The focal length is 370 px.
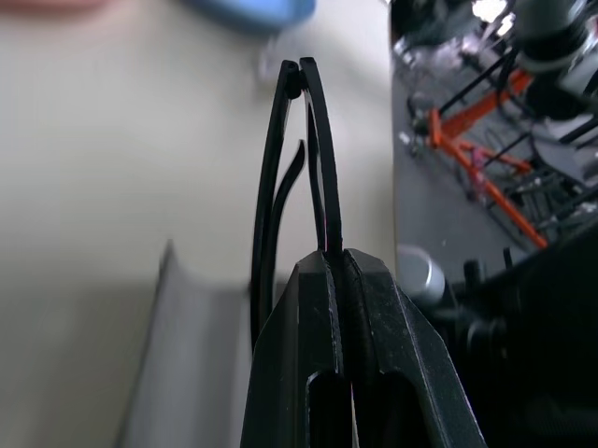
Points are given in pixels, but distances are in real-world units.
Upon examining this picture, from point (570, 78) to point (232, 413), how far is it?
448 millimetres

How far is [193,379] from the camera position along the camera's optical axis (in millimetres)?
179

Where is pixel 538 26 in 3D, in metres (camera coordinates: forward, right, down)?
(0.361, 0.236, -0.199)

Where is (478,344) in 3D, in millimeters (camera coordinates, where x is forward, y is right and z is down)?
(383, 187, 124)

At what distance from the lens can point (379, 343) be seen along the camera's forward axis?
60 millimetres

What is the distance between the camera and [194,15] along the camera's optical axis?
308mm

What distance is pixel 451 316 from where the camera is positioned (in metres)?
0.423

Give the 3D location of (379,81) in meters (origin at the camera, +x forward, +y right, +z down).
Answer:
(0.444, 0.096, -0.176)

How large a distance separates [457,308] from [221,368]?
13.52 inches

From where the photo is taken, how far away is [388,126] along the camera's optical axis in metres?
0.406

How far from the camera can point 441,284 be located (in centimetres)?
49.1

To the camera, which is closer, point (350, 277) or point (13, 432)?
point (350, 277)

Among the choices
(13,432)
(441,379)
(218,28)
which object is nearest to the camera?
(441,379)

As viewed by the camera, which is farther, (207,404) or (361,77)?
(361,77)

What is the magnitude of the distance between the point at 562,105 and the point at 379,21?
0.275 m

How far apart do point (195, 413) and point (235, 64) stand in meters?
0.261

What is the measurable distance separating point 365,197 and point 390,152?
0.087m

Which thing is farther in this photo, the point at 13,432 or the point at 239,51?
the point at 239,51

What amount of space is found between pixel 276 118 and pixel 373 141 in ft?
0.917

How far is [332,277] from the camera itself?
0.259ft

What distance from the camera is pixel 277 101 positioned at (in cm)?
11.1

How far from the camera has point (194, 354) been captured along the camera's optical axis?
0.604 ft

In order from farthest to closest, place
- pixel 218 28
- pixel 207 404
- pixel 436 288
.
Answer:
pixel 436 288 → pixel 218 28 → pixel 207 404
